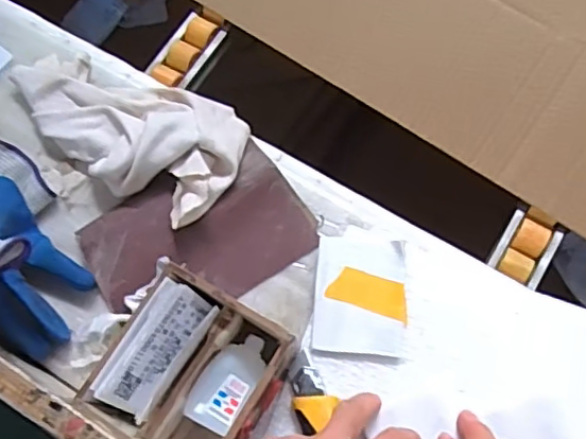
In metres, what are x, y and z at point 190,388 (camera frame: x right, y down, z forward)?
(-0.068, 0.112, 0.419)

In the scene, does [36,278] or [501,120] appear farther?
[501,120]

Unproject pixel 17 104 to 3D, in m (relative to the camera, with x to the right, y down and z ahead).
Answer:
(-0.227, -0.095, 0.522)

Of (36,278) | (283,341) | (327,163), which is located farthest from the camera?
(327,163)

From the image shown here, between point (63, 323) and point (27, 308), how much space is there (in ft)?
0.101

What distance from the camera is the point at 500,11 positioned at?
20.56 inches

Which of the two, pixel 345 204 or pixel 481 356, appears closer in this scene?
pixel 481 356

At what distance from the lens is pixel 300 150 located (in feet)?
3.599

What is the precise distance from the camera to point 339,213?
485 mm

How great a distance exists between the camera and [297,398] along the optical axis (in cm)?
42.2

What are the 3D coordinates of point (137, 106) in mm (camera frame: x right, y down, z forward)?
(-122, -89, 496)

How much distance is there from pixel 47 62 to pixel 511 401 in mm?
446

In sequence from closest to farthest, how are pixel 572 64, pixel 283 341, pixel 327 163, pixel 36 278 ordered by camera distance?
1. pixel 283 341
2. pixel 36 278
3. pixel 572 64
4. pixel 327 163

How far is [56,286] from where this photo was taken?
468 millimetres

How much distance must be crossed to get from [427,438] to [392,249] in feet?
0.425

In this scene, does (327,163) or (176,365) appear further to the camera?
(327,163)

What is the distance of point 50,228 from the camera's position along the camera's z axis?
0.485 metres

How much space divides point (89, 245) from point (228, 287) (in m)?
0.110

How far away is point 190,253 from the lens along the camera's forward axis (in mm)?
474

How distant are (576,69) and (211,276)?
0.337 m

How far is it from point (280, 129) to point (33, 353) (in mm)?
710

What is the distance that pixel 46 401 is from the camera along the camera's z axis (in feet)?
1.258

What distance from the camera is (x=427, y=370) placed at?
42.9 cm
